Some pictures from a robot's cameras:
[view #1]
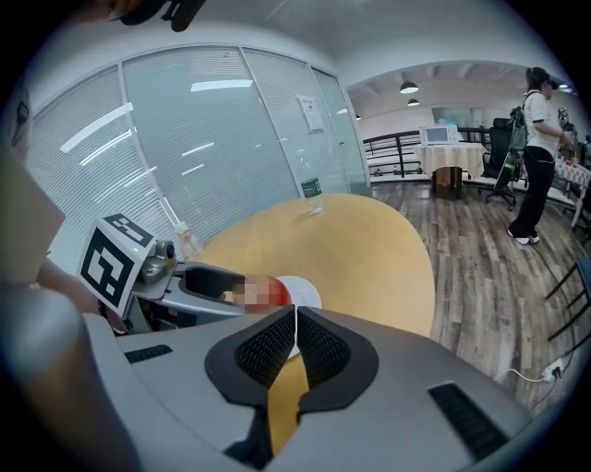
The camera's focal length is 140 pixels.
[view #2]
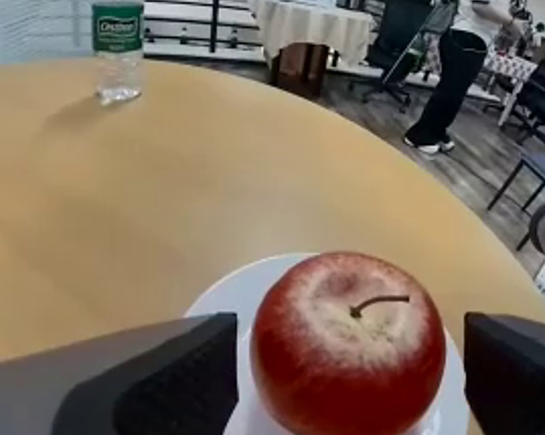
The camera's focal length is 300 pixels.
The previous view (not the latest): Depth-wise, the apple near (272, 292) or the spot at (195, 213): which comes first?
The apple near (272, 292)
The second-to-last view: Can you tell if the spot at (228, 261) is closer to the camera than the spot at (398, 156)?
Yep
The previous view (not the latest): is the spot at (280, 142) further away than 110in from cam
Nope
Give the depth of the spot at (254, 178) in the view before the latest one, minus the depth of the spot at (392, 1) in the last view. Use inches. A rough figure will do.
-44in
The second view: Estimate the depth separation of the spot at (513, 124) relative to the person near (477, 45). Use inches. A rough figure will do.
53in
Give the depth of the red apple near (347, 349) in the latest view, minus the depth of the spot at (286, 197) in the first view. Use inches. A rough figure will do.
-48in
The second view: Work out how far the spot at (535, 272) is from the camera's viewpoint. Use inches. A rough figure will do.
45in
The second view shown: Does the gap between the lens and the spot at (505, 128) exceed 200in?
Nope
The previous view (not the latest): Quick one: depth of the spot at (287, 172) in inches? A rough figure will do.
50in
